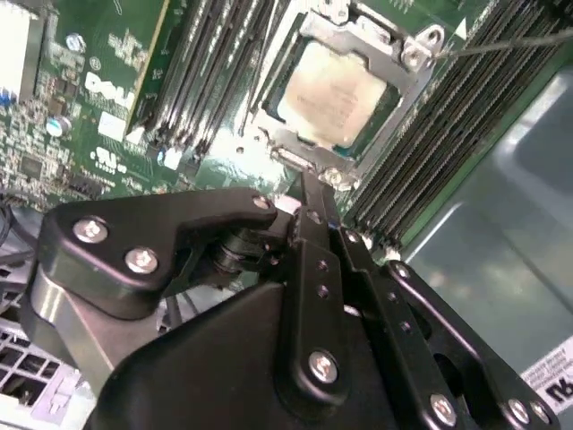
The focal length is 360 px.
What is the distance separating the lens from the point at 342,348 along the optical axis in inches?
2.81

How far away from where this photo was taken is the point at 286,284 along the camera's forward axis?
9.2 centimetres

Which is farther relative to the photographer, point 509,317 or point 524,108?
point 524,108

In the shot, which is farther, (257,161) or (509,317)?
(257,161)

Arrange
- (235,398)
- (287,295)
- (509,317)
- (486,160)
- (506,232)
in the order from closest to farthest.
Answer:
(235,398) < (287,295) < (509,317) < (506,232) < (486,160)

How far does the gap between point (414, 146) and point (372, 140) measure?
0.077ft

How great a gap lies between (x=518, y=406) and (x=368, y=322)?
40mm

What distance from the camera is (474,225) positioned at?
0.18 metres

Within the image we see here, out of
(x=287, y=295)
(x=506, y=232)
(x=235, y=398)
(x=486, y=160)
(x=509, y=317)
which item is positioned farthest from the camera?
(x=486, y=160)

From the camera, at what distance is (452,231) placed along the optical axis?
197 mm

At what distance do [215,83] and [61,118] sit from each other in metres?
0.09

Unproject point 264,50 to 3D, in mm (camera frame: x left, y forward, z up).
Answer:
(10, 170, 78)

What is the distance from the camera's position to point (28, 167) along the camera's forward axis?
20.3 cm

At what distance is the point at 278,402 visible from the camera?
6.1 centimetres

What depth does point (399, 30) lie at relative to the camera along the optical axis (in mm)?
163

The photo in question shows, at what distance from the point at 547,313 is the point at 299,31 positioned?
0.16 m

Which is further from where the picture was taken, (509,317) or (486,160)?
(486,160)

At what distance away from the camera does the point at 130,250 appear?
0.07m

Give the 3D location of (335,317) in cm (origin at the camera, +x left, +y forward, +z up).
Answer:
(-1.1, 7.9, -2.3)

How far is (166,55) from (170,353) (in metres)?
0.14

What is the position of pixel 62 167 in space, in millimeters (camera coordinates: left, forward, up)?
(128, 201, 26)

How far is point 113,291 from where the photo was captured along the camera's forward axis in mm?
67
